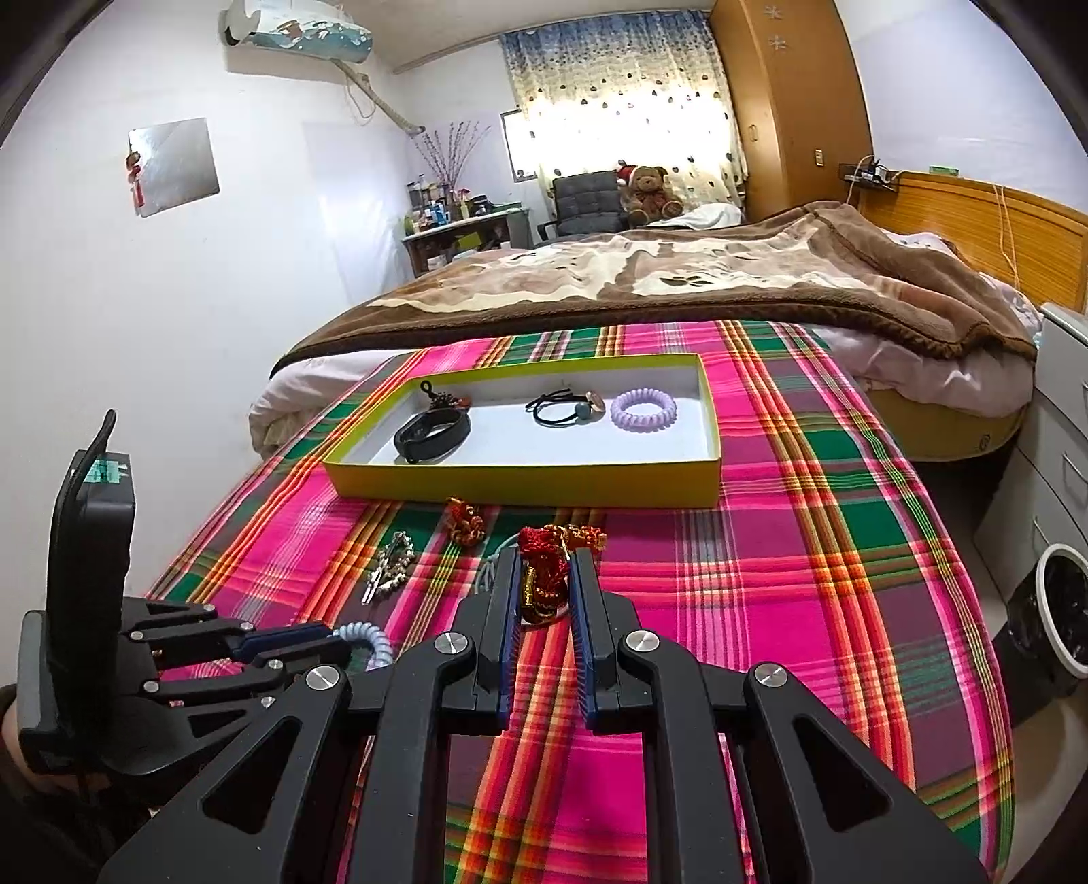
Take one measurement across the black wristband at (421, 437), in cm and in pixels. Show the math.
Physical span ≈ 6.3 cm
Edge pixels: (396, 449), (468, 418)
Span in pixels = √((468 − 396)² + (449 − 418)²) = 78 px
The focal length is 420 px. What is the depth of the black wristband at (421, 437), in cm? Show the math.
Depth = focal length × physical span ÷ span in pixels = 420 × 6.3 ÷ 78 = 33.9 cm
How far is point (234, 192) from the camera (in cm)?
109.3
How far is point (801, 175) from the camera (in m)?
1.337
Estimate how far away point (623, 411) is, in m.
0.311
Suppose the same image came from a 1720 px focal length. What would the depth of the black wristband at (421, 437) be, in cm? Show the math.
Depth = focal length × physical span ÷ span in pixels = 1720 × 6.3 ÷ 78 = 138.9 cm
